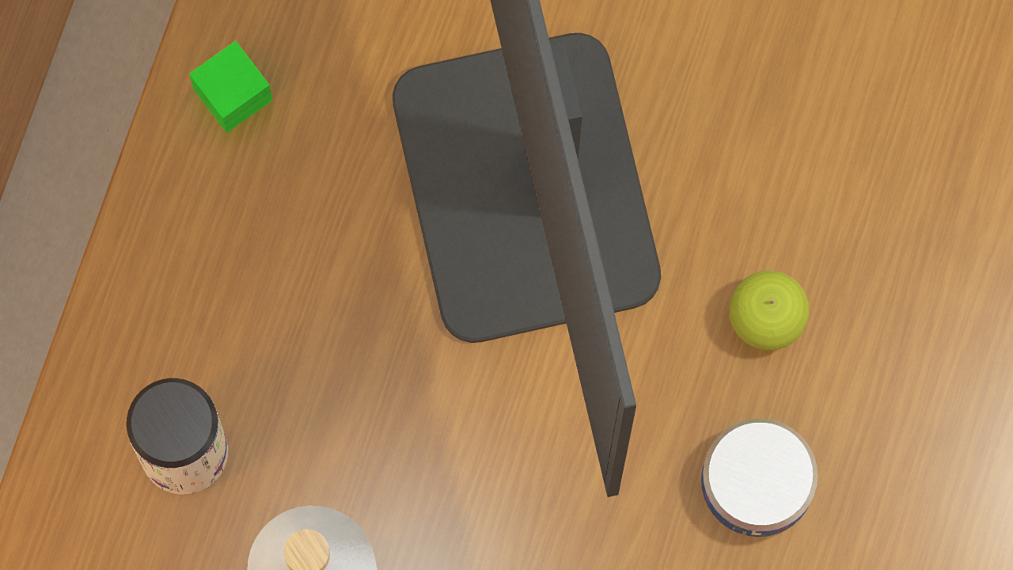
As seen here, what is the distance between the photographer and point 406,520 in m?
2.865

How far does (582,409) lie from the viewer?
9.463 ft

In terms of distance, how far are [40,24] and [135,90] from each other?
144mm

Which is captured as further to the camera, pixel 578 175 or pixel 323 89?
pixel 323 89

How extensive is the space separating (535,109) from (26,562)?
569 mm

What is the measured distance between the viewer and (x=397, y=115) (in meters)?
2.924

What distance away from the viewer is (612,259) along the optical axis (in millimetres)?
2900

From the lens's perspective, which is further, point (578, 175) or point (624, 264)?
point (624, 264)

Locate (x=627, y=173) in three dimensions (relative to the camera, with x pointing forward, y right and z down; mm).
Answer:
(2915, 92, -85)

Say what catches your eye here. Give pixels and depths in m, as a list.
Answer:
- can (177, 435): 2.754 m
- monitor (502, 210): 2.908 m

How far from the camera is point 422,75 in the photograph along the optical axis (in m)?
2.931

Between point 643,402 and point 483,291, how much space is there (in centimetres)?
14.7

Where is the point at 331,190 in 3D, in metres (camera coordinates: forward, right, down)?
(2.921, -0.133, -0.072)

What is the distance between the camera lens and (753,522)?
283.1 cm

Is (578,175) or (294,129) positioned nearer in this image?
(578,175)

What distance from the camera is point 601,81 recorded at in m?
2.931

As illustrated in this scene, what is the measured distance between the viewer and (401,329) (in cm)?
289.7

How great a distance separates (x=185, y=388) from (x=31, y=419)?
17.5cm
